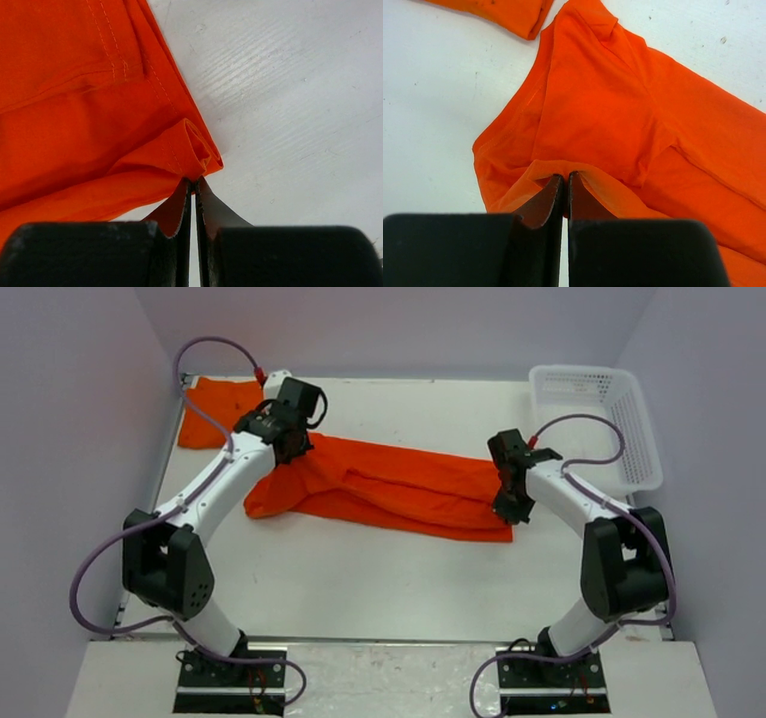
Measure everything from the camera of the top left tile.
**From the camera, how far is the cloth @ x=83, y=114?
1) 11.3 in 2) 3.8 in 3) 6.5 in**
3

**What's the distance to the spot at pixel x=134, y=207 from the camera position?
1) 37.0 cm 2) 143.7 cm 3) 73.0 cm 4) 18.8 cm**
4

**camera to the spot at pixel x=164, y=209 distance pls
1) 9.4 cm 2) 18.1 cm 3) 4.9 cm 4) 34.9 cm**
1

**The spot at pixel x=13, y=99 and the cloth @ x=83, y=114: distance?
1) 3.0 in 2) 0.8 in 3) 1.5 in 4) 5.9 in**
3

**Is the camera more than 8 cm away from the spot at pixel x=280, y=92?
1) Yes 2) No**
1

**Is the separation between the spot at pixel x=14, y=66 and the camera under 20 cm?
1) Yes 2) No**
1

